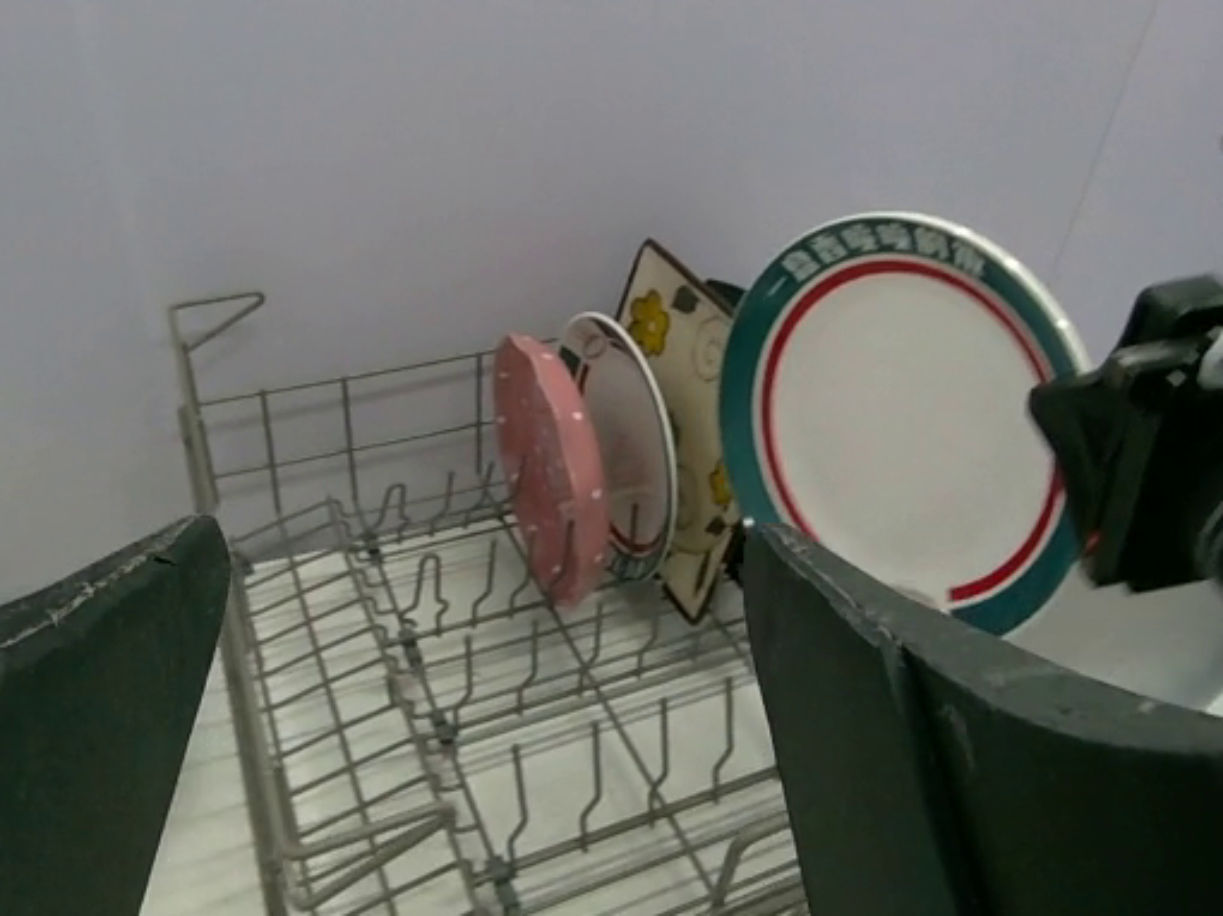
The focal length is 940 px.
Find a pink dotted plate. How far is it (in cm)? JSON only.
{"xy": [550, 456], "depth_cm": 62.0}
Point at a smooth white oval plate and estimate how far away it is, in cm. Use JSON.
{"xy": [610, 368], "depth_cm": 69.7}
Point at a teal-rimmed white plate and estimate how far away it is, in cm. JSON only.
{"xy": [893, 341], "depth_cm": 43.3}
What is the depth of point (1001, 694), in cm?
7.8
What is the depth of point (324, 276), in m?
0.668
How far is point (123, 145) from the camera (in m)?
0.577
